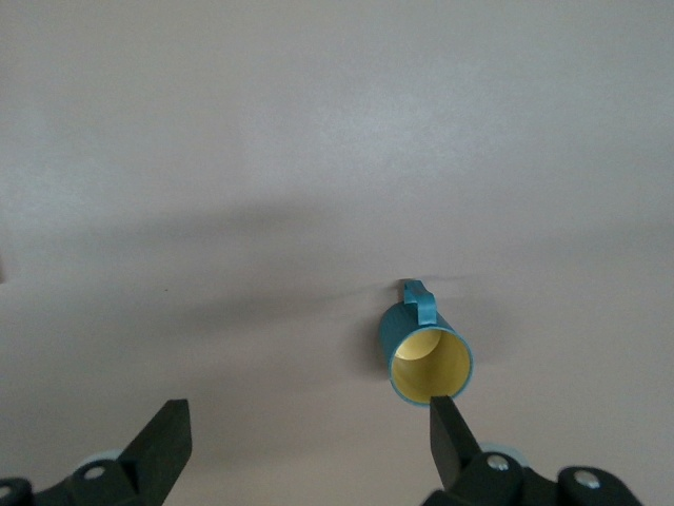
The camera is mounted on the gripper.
Prompt: For this image, determine the depth of the cup at (427, 356). (Unit: cm) Spell it out.
Response: Forty-eight centimetres

Prompt: What's the range from the camera to point (111, 305) (cm)? Spell it out.
Response: Forty-six centimetres

Prompt: I want to know how far point (553, 132) is from the camera. (Unit: cm) Spell it out.
Response: Forty-four centimetres

Prompt: How far is point (281, 245) from where the picture was taken (cm)? Spell it out.
Response: Forty-six centimetres

Prompt: I need the actual distance from point (281, 245) to the cup at (427, 356), not the on-screen one. (Unit: cm) Spell it out.
Response: Twenty-one centimetres

Prompt: Point (190, 92) is how far from the camera (cm)? Spell it out.
Response: Forty-two centimetres

Prompt: is point (95, 20) closer than 30 centimetres to the camera
True or false?
Response: False

